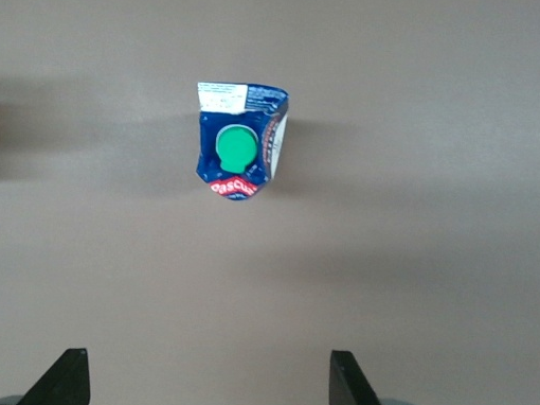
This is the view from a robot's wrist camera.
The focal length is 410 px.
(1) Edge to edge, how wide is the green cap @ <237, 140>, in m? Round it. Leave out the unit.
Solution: 0.03
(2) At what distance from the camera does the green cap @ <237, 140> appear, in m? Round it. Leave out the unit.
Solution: 0.31
